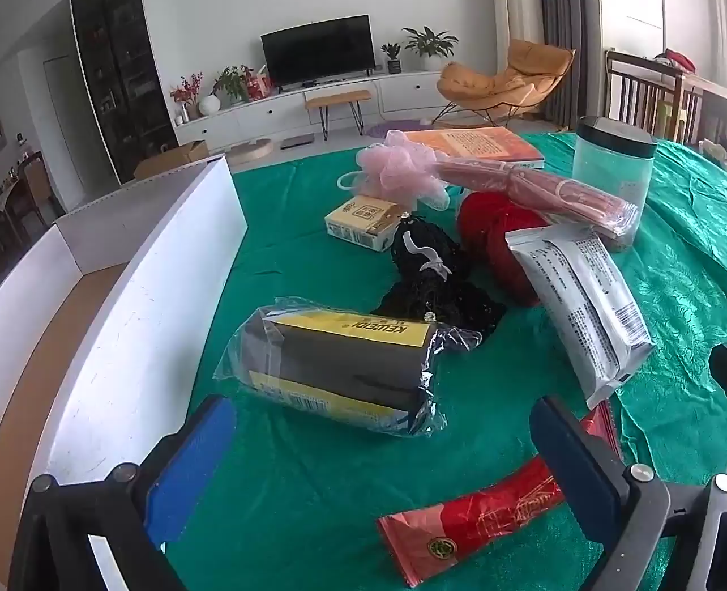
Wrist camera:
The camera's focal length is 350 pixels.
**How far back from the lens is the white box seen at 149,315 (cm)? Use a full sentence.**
The range from the camera to the white box seen at 149,315 is 19.9 cm.

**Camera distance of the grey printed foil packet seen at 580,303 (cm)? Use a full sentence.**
From the lens, the grey printed foil packet seen at 580,303 is about 19.3 cm away.

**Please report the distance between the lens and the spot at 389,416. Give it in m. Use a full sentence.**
From the lens, the spot at 389,416 is about 0.167 m away.

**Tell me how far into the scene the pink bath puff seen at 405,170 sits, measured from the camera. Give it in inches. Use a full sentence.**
In camera coordinates, the pink bath puff seen at 405,170 has a depth of 13.3 in.

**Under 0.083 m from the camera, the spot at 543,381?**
No

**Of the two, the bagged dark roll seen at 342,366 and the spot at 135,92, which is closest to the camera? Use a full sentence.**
In this photo, of the bagged dark roll seen at 342,366 and the spot at 135,92, the one closer to the camera is the bagged dark roll seen at 342,366.

